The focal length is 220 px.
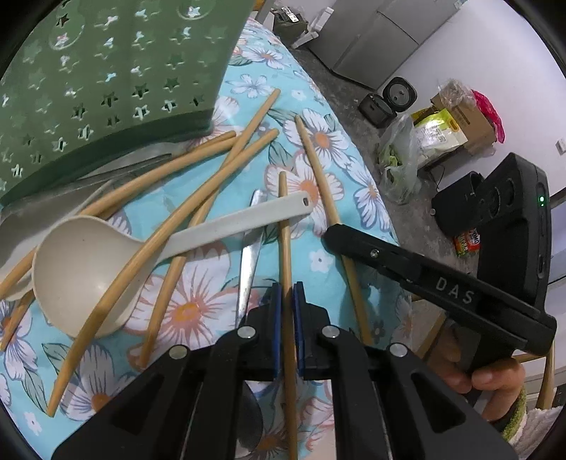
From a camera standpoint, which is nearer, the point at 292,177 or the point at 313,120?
the point at 292,177

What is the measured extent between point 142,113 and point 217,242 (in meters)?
0.091

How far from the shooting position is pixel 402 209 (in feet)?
3.514

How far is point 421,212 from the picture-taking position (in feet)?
3.858

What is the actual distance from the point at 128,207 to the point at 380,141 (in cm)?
150.6

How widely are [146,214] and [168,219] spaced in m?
0.018

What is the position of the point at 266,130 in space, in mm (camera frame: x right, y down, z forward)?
(-13, -85, 157)

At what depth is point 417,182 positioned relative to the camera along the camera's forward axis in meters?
1.035

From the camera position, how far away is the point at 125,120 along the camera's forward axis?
0.087 m

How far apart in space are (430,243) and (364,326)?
1291mm

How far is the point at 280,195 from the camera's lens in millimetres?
141

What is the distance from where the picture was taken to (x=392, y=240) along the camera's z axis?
182 mm

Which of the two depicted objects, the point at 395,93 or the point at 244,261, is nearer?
the point at 244,261

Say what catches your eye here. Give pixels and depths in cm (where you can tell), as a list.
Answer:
- metal spoon handle (248, 262): 11.9 cm
- cardboard box (460, 117)
- green perforated utensil holder (99, 81)
- cream ladle (81, 269)
- black appliance (456, 205): 109.9 cm
- wooden chopstick (284, 226): 13.3 cm

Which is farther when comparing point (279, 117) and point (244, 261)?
point (279, 117)

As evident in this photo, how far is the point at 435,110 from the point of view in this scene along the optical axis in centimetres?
104.7

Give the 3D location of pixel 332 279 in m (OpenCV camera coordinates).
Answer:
(0.032, 0.026, 0.137)

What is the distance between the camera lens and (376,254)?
117 millimetres
